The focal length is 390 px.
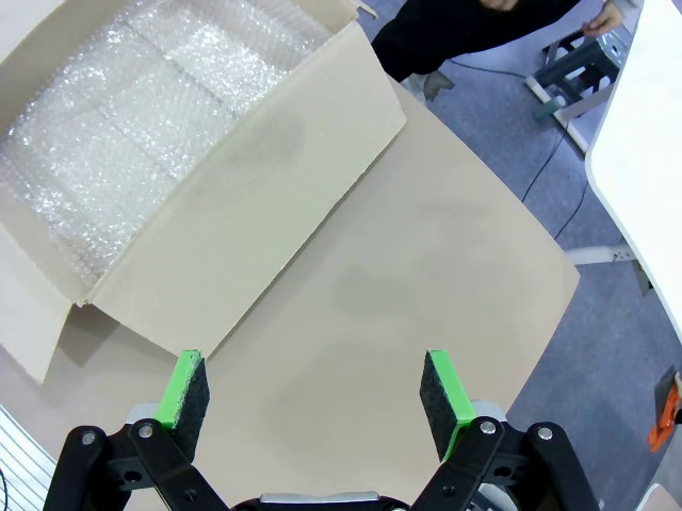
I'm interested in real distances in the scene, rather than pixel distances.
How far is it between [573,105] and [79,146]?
192.6 cm

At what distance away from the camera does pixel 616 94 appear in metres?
0.563

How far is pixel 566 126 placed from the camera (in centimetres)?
161.7

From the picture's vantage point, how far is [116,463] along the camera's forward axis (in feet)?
0.255

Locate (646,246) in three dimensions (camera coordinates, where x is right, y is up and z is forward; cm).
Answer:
(56.2, 3.1, 55.1)

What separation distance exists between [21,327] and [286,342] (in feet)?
0.859

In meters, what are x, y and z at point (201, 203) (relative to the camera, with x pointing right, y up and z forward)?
(-0.112, 0.048, 0.294)

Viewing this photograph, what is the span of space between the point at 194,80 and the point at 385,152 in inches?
8.96

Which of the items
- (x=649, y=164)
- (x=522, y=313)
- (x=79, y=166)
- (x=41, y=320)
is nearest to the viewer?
(x=41, y=320)

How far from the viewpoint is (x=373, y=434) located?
396 mm

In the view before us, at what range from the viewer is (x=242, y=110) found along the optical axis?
0.373 meters

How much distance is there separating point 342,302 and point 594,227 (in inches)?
70.47

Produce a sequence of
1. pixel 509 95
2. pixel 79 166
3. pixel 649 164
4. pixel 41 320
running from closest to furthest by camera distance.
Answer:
pixel 41 320
pixel 79 166
pixel 649 164
pixel 509 95

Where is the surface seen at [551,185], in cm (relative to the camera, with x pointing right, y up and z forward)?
(97.6, 36.1, 158.6)

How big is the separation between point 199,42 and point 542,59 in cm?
197.9

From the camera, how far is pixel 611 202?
0.528 meters

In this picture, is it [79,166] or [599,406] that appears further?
[599,406]

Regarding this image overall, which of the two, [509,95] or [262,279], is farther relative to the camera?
[509,95]

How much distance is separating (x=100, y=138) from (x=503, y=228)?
0.481m

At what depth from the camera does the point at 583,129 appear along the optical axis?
1658mm

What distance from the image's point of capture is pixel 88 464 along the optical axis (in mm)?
69

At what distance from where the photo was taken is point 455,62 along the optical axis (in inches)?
59.53

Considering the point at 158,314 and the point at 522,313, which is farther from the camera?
the point at 522,313
